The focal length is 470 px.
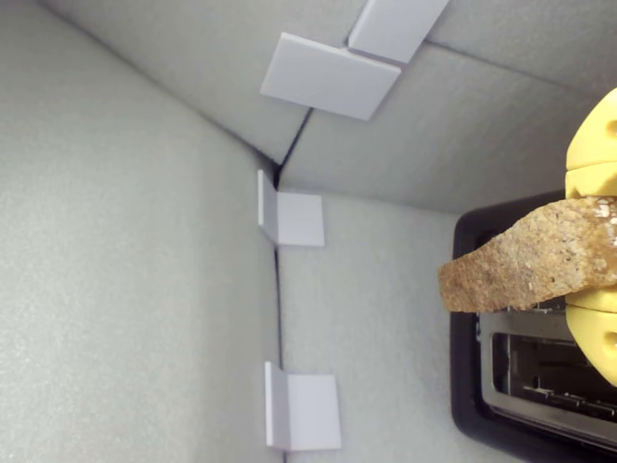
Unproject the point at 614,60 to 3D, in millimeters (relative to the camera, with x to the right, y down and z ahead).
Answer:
(300, -168, 473)

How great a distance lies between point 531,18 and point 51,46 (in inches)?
15.83

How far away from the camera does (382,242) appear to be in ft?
2.264

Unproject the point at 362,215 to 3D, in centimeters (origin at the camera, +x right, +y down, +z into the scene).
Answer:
(8.0, -2.4, 69.9)

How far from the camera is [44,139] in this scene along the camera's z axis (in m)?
0.353

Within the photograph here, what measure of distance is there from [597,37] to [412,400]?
1.444ft

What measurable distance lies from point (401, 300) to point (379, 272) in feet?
0.158

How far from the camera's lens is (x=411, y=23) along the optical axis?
0.416 m

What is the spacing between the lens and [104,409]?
313 millimetres

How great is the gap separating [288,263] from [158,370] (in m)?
0.279

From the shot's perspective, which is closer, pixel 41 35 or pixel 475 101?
pixel 41 35

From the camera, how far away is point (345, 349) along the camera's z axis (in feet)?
1.948

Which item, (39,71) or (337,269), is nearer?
(39,71)

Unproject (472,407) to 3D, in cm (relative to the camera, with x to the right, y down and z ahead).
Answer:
(17.4, 18.7, 50.6)

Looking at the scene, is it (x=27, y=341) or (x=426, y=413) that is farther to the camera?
(x=426, y=413)

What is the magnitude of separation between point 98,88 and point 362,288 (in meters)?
0.397

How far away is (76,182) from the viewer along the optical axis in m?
0.362

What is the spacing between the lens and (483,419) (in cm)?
49.0

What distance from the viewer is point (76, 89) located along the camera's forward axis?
0.391 m

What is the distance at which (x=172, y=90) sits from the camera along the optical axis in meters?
0.489

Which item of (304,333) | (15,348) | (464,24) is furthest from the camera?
(304,333)

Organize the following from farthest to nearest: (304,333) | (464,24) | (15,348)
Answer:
(304,333) > (464,24) > (15,348)

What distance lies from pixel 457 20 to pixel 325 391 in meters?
0.407
